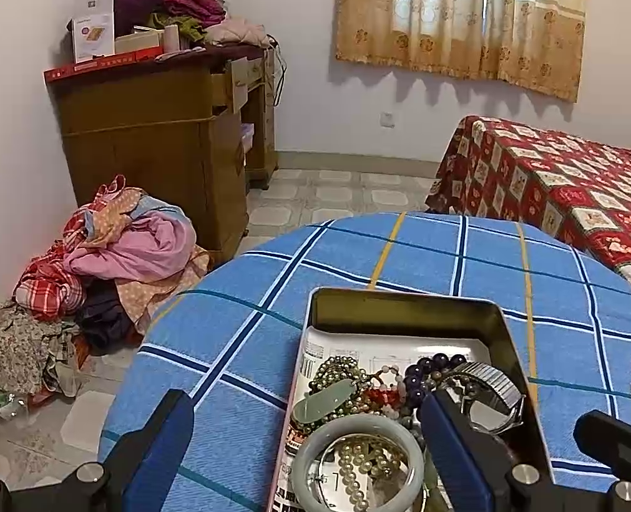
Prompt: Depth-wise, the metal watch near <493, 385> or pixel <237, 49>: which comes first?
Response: metal watch near <493, 385>

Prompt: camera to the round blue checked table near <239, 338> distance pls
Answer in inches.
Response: 11.2

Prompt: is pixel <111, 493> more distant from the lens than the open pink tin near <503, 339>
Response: No

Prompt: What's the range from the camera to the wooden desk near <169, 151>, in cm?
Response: 111.8

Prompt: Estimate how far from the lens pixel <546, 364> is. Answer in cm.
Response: 27.3

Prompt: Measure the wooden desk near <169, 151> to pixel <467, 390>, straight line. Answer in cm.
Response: 113.4

